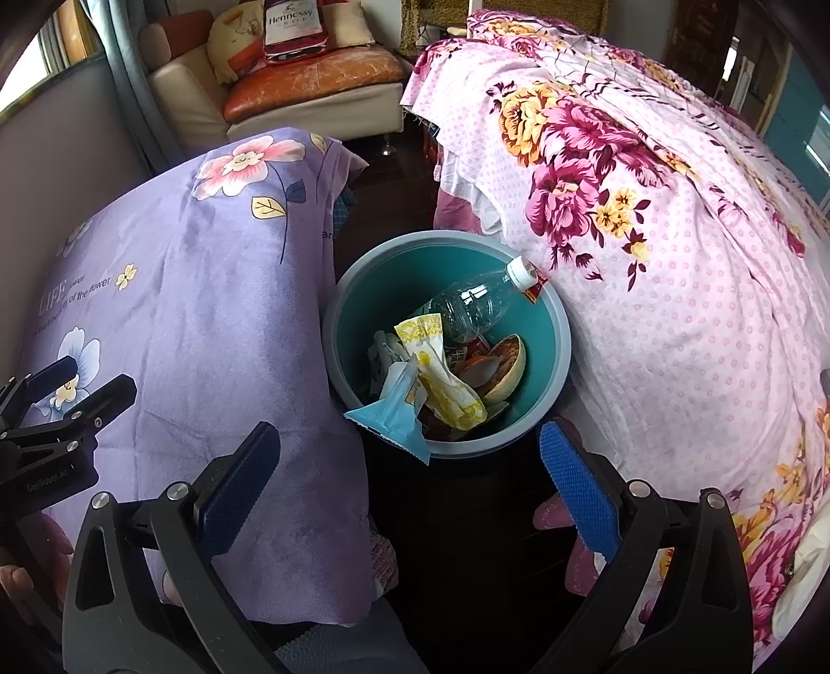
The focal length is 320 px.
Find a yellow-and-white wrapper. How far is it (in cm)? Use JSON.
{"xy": [456, 406], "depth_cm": 29.3}
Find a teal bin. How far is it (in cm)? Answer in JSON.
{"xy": [399, 275], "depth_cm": 36.2}
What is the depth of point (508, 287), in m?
0.31
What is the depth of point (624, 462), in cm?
26.8
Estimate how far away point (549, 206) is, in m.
0.33
